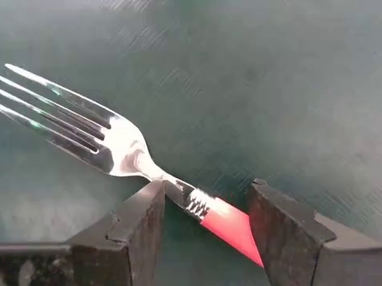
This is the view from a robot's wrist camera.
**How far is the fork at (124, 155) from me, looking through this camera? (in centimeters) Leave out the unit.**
12.0

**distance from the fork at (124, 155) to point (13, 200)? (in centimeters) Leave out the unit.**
6.5

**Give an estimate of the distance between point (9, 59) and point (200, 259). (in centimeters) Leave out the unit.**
13.7

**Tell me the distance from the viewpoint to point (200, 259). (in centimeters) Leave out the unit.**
11.7

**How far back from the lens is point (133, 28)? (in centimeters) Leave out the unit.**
12.2

